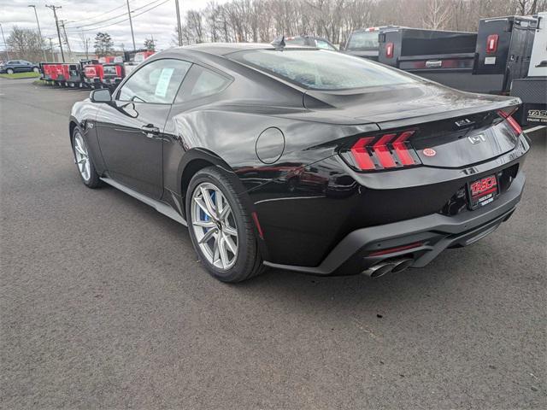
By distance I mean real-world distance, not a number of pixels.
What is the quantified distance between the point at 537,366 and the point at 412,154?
1.18m

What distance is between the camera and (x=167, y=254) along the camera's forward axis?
336 centimetres

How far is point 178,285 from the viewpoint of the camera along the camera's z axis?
2.89 m

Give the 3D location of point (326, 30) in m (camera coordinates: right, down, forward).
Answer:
(7.62, -25.32, 62.97)

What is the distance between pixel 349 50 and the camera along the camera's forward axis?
586 inches

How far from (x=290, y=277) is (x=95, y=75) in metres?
23.5

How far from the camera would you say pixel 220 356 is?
2.21 m

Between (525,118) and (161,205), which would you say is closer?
(161,205)

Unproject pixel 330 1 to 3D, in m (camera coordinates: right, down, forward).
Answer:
(8.32, -29.84, 63.62)

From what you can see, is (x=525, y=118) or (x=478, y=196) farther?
(x=525, y=118)

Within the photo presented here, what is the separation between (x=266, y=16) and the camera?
71.9 metres

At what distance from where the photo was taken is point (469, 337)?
2303mm

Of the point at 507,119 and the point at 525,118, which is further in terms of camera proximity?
the point at 525,118

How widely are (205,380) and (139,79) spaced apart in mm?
2832

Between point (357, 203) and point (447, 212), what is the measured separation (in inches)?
23.2

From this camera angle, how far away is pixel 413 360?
2152 millimetres

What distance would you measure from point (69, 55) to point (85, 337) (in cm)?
8241

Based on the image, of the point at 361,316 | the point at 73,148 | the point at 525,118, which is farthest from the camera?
the point at 525,118

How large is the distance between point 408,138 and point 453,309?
43.7 inches

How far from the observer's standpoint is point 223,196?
271 cm

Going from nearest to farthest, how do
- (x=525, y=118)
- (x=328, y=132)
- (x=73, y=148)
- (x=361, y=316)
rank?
(x=328, y=132) → (x=361, y=316) → (x=73, y=148) → (x=525, y=118)

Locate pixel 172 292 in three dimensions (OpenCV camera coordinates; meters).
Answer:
(-0.65, 0.57, 2.81)

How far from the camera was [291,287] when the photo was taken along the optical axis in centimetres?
286
